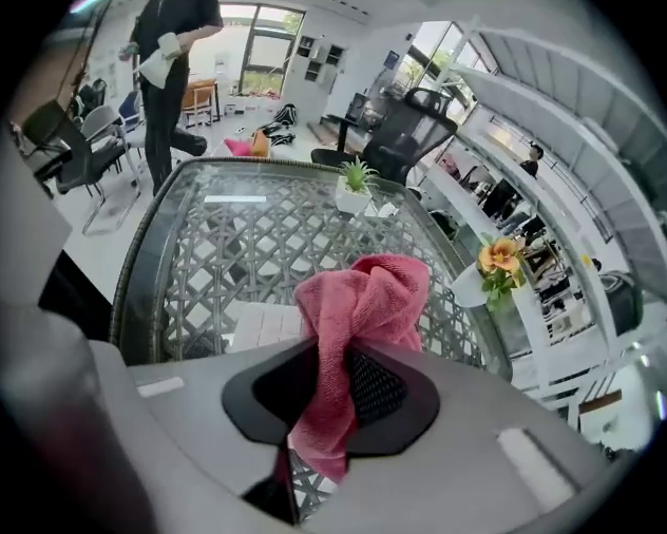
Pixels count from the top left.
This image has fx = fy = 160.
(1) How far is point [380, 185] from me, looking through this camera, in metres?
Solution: around 0.418 m
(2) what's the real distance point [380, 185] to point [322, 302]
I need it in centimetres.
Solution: around 43.2 cm
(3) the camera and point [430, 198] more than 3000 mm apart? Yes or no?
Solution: no
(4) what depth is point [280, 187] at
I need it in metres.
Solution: around 0.274 m
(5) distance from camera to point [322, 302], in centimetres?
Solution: around 10.6 cm
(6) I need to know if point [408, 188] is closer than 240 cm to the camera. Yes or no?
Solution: yes
